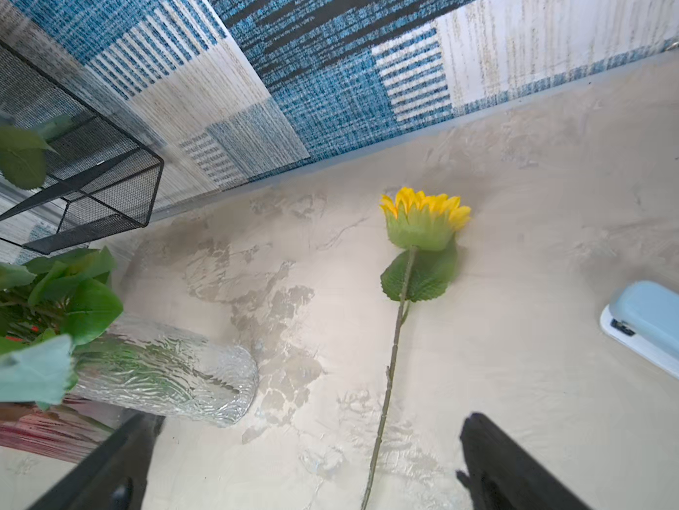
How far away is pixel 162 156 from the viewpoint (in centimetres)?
54.2

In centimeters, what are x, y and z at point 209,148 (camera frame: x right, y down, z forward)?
(-21.5, -16.3, 52.1)

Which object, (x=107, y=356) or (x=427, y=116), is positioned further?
(x=427, y=116)

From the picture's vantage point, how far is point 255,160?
53.5cm

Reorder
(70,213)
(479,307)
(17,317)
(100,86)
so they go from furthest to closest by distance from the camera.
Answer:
(70,213) > (100,86) > (479,307) > (17,317)

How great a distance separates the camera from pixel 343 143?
493mm

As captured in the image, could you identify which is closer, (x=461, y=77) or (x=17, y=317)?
(x=17, y=317)

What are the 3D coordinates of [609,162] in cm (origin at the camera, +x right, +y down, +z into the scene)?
(24.0, -7.7, 32.2)

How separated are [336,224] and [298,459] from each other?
249 mm

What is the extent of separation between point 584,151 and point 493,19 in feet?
0.500

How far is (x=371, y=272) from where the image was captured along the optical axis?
375mm

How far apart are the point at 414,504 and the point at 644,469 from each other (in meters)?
0.151

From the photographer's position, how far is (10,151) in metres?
0.206

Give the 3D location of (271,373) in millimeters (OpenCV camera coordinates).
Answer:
(-79, 126, 374)

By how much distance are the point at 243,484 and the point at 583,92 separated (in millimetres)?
512

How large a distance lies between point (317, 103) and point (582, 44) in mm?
290

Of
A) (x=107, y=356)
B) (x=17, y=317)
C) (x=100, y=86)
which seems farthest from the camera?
(x=100, y=86)

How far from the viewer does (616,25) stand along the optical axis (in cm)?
34.7

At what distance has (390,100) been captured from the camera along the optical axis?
43.2 centimetres

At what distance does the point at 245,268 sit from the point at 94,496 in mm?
408

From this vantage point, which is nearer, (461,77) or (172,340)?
(172,340)

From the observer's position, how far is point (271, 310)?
0.412 meters

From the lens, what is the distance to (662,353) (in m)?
0.243
